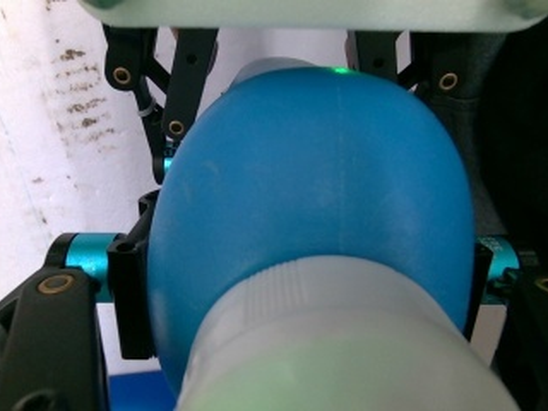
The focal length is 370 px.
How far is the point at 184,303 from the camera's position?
0.266 feet

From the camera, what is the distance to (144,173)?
0.896 ft

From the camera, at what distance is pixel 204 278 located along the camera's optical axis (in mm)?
79

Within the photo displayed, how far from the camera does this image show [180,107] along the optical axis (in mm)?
118

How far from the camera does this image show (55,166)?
264 mm

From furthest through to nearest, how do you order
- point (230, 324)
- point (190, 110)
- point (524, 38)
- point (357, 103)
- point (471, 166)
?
point (471, 166) > point (524, 38) > point (190, 110) > point (357, 103) > point (230, 324)

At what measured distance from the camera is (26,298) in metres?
0.073

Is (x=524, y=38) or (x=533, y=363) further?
(x=524, y=38)

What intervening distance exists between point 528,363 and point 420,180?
0.141ft

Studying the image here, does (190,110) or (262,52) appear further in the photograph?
(262,52)

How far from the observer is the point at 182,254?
0.267 ft

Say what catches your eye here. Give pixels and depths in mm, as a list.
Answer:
- pale ribbed cap (331, 341): 53 mm
- rounded blue shoulder (314, 187): 78 mm

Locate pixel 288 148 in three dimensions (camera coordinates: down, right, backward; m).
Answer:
(-0.012, 0.003, -0.079)

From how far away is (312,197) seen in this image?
0.256ft

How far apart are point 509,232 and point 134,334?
38.7 centimetres

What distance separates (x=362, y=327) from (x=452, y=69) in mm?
93

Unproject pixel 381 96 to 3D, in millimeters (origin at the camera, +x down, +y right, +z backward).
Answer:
(-24, 24, -84)
